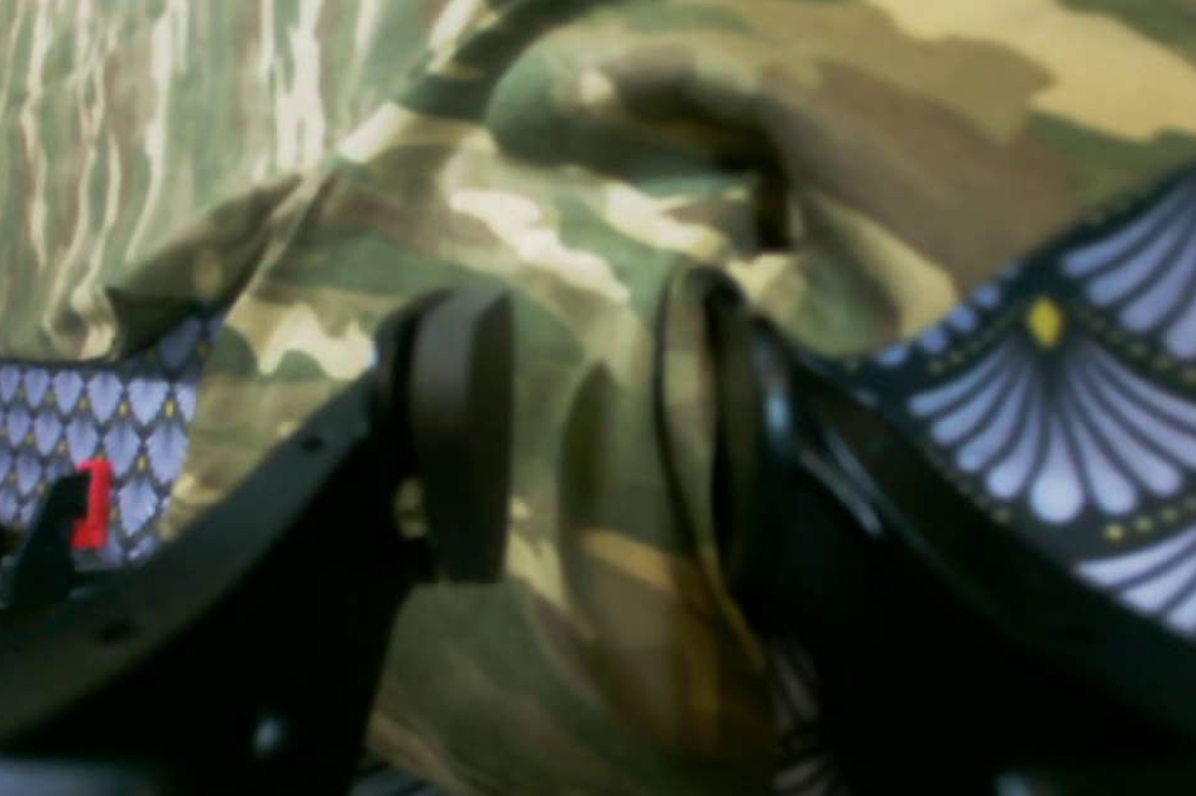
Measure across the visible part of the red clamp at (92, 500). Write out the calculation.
Real span ≈ 3.5 cm
Endpoints: (88, 549), (97, 458)
Apparent span = √((97 - 88)² + (549 - 458)²) = 91 px
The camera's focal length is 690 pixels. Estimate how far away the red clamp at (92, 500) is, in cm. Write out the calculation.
Distance from the camera = focal length · real span / apparent span = 690 · 3.5 / 91 = 26.5 cm
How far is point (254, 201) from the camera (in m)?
0.195
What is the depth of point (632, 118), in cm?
11.0
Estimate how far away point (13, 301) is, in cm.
32.9
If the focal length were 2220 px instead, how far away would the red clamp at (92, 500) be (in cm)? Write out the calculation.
Distance from the camera = focal length · real span / apparent span = 2220 · 3.5 / 91 = 85.4 cm
